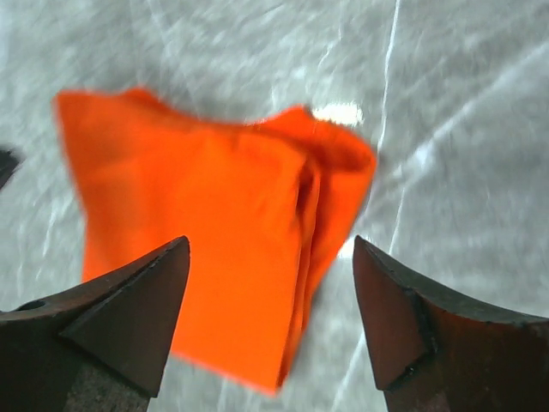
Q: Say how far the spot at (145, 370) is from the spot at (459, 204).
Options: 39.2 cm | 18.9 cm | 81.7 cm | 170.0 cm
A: 18.9 cm
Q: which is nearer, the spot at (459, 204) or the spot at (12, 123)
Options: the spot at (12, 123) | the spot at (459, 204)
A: the spot at (459, 204)
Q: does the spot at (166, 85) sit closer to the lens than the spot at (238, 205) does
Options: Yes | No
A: No
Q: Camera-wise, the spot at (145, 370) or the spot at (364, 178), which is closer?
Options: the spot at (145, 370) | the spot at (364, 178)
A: the spot at (145, 370)
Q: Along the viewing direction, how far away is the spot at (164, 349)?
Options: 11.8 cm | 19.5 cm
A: 11.8 cm
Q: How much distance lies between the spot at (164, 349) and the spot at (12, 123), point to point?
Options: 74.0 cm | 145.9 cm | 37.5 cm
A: 37.5 cm
